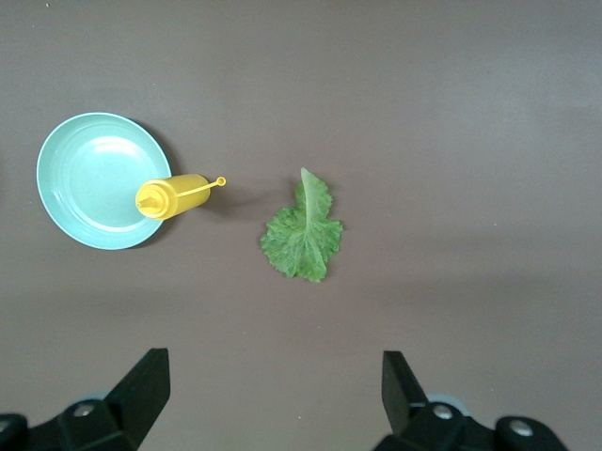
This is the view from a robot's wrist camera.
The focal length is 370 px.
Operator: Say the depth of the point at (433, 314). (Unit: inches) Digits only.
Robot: 22.9
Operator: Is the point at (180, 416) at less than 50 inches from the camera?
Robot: Yes.
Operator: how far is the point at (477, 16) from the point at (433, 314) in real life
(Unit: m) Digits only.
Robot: 0.440
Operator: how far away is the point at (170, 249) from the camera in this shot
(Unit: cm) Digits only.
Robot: 56.9
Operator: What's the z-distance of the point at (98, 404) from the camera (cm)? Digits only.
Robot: 10.8
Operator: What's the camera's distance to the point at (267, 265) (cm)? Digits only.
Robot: 57.2
